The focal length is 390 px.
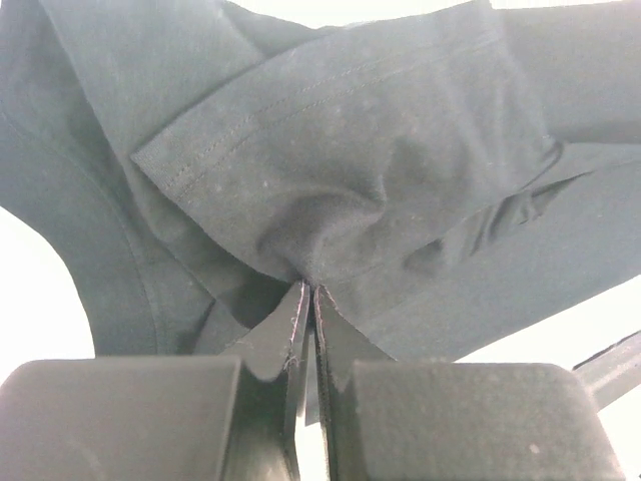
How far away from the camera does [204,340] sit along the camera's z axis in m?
0.19

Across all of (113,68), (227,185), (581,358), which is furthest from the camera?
(581,358)

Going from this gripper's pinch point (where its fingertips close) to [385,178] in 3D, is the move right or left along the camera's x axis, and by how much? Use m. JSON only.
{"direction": "right", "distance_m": 0.034}

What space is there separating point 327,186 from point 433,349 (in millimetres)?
187

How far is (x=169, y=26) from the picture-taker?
0.12 metres

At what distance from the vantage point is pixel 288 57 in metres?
0.14

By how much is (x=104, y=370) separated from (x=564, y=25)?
271 millimetres

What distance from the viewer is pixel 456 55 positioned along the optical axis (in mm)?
174

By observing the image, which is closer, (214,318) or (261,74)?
(261,74)

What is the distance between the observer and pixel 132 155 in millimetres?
127

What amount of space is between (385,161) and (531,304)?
234 mm

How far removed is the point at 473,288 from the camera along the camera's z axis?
0.28m

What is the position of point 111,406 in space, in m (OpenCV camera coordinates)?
(-0.016, 0.013, 0.031)

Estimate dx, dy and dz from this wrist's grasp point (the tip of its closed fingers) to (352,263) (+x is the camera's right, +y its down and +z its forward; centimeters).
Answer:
(2.0, -0.9, 3.5)

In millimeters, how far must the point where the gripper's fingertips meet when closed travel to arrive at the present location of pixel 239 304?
47

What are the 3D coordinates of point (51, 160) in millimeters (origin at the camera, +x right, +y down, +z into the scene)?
(-93, -30, 138)

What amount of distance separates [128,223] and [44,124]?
0.145 ft

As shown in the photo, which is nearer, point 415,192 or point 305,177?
point 305,177

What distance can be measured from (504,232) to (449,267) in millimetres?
51

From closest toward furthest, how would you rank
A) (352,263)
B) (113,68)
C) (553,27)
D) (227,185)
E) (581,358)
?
(113,68)
(227,185)
(352,263)
(553,27)
(581,358)

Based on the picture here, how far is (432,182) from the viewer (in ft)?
0.61

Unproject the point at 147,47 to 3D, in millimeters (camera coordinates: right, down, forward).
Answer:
(-52, -61, 122)

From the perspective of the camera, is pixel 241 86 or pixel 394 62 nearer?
pixel 241 86

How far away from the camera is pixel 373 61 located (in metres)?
0.15

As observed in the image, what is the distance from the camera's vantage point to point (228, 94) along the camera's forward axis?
0.438 ft

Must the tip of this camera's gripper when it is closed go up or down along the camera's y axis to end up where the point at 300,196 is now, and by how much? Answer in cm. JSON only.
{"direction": "up", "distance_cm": 3.7}

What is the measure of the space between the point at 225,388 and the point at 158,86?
0.12 m
